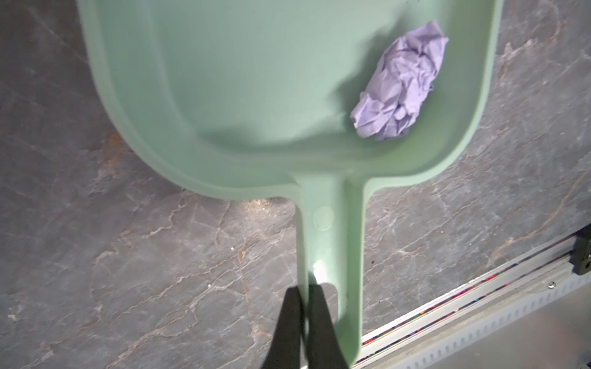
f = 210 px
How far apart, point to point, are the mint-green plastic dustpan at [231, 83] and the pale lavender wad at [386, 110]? ~7.1 cm
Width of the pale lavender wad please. ~2.6 cm
